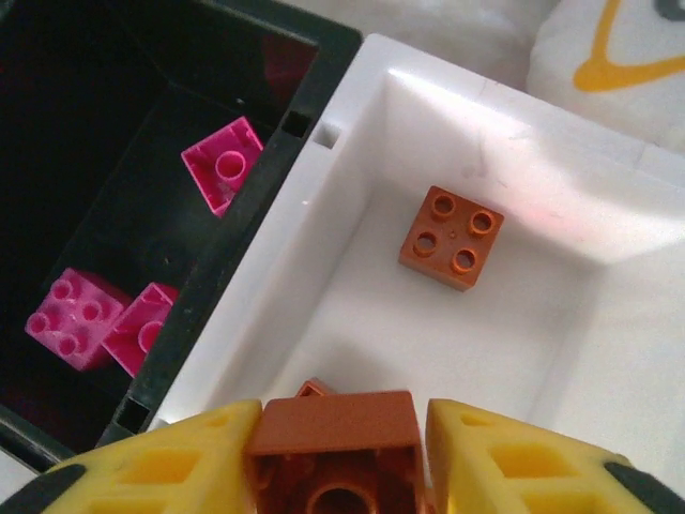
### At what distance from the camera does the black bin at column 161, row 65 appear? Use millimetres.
194 mm.

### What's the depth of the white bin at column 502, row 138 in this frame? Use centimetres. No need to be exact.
12 cm.

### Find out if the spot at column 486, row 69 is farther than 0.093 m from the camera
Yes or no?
Yes.

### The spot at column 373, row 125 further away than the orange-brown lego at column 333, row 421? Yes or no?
Yes.

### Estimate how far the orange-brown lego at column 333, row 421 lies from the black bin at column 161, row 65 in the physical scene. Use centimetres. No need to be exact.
19 cm.

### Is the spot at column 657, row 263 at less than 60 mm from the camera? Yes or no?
No.

